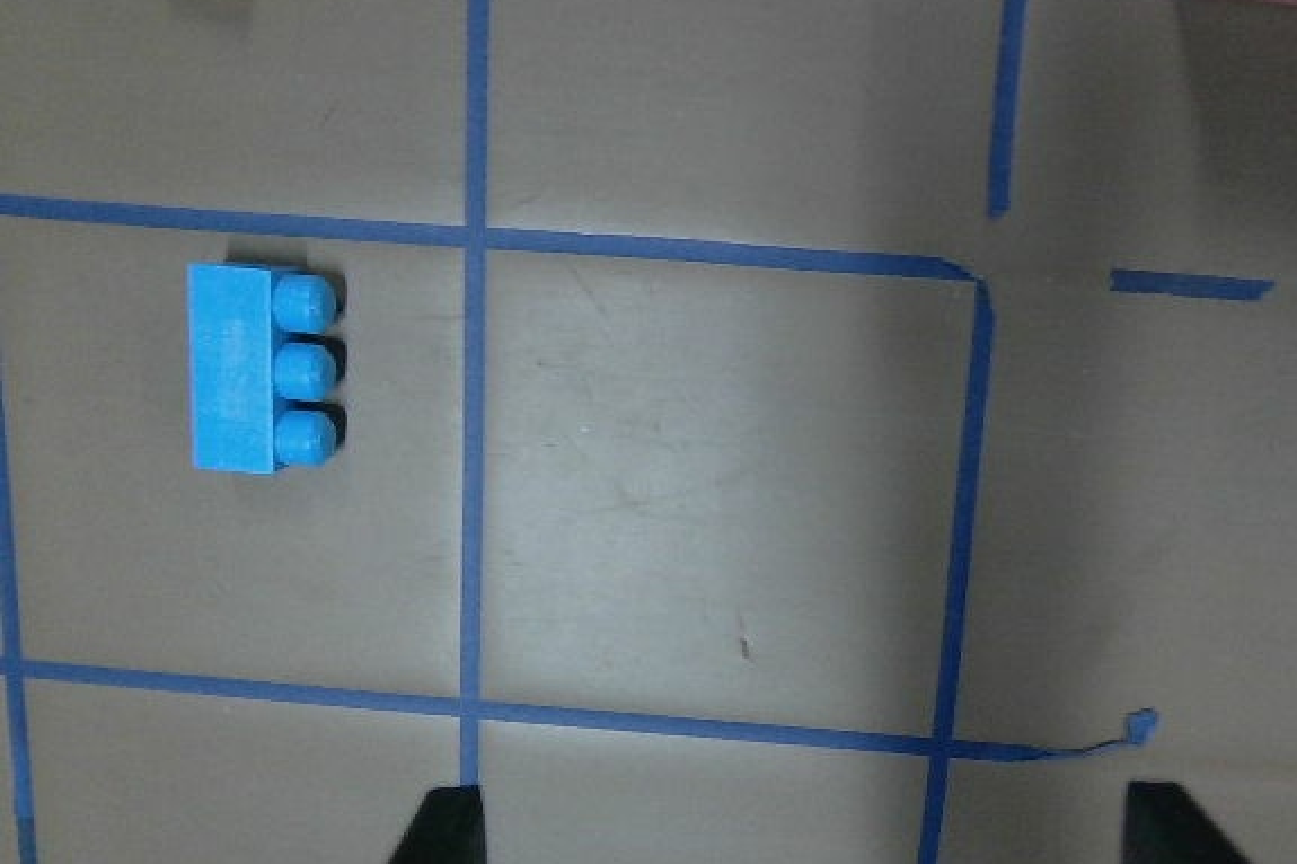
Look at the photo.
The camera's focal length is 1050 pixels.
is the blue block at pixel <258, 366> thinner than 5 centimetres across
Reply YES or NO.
NO
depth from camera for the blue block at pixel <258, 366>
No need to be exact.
48 centimetres
